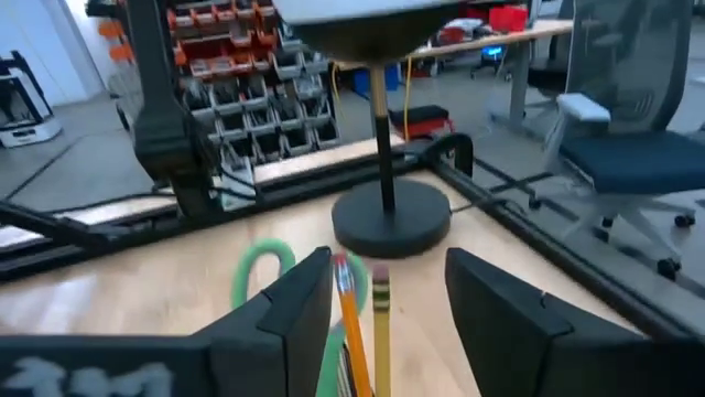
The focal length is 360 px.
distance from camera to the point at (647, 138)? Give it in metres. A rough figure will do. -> 1.5 metres
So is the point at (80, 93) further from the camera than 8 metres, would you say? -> no
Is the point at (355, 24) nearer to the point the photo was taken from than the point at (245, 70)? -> yes
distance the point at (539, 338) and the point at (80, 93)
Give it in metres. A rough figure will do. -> 6.0 metres
